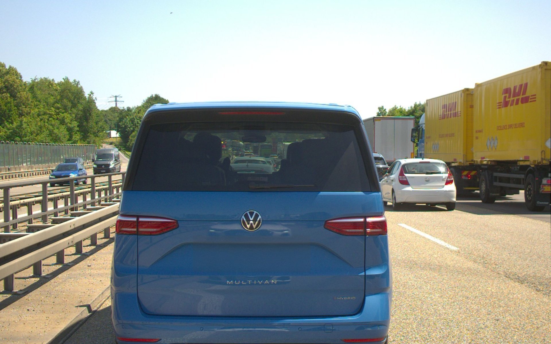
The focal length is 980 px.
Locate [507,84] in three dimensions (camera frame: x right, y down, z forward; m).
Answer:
(7.24, -2.60, 30.41)

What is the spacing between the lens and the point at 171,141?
623cm

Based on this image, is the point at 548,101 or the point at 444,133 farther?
the point at 444,133

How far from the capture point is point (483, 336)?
8.34 meters

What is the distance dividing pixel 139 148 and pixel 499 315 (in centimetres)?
467

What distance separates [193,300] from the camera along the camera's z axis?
6136 millimetres

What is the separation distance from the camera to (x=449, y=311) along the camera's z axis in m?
9.65

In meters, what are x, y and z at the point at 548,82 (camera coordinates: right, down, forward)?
(7.39, -2.30, 26.40)

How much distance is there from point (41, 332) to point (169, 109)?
90.7 inches

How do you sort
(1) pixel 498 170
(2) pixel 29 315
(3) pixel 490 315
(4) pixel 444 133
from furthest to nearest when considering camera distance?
(4) pixel 444 133, (1) pixel 498 170, (3) pixel 490 315, (2) pixel 29 315

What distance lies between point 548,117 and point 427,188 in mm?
3741

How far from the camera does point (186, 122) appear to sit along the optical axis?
6.15 m

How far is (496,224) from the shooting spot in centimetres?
2198

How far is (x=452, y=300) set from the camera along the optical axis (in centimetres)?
1040

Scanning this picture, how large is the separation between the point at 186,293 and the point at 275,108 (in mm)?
1319

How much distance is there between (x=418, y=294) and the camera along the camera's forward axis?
35.2ft

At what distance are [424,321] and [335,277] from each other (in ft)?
10.4

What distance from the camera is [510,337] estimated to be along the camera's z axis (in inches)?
325

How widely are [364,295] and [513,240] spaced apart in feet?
40.8

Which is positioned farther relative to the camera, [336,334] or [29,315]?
[29,315]

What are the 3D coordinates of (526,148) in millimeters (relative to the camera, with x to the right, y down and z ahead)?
(7300, -591, 28358)

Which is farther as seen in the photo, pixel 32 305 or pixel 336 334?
pixel 32 305

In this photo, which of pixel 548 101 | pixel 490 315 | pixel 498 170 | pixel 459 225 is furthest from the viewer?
pixel 498 170
